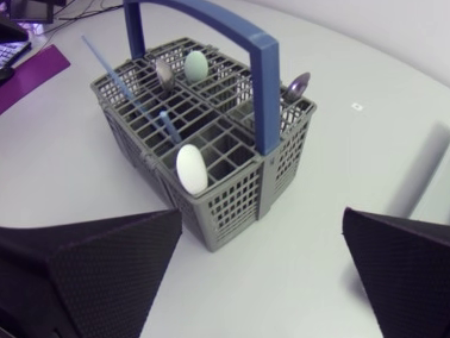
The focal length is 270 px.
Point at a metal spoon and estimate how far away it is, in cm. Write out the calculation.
Position in the image: (298, 86)
Edges: (286, 100), (310, 75)
Size in the image = sqrt((310 - 286)**2 + (100 - 75)**2) = 35 px
Real size ~ 3.2 cm
Distance = focal length * real size / size in the image = 270 * 3.2 / 35 = 24.7 cm
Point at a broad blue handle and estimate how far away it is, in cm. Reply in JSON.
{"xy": [235, 27], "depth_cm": 15.5}
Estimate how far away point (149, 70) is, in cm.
28.8
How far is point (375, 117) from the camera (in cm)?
43.4
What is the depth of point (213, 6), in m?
0.17
